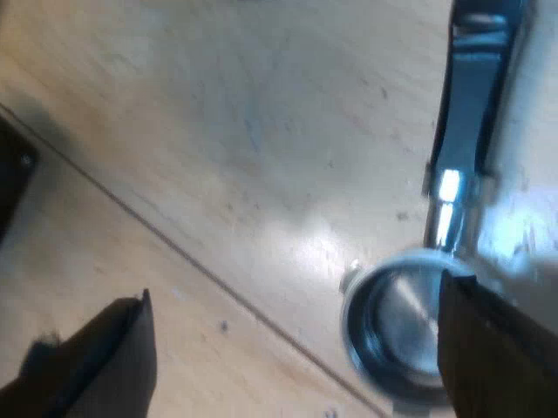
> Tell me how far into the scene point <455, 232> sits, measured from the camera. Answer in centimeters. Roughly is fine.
20
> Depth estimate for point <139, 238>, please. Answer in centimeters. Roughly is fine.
30
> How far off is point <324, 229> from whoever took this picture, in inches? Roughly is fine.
10
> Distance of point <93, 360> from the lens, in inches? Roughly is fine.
3
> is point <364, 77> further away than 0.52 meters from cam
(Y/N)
N
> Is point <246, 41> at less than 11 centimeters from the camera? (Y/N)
N
